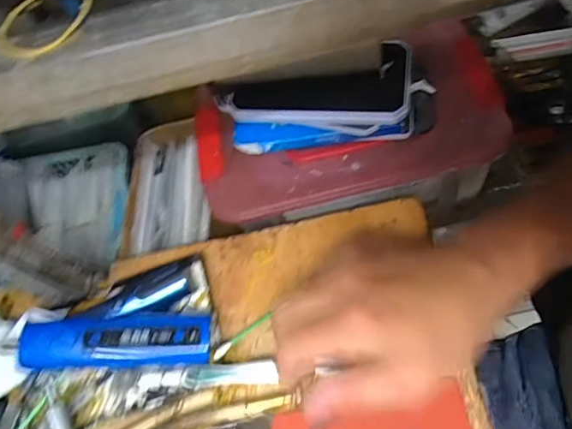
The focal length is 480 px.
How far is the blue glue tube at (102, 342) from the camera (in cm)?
34.6
